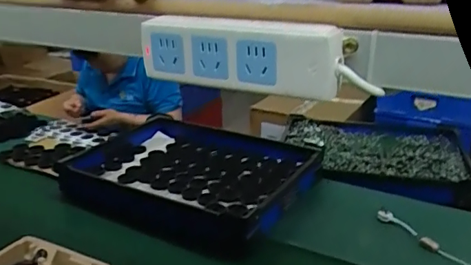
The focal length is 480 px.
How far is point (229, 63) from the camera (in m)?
0.369
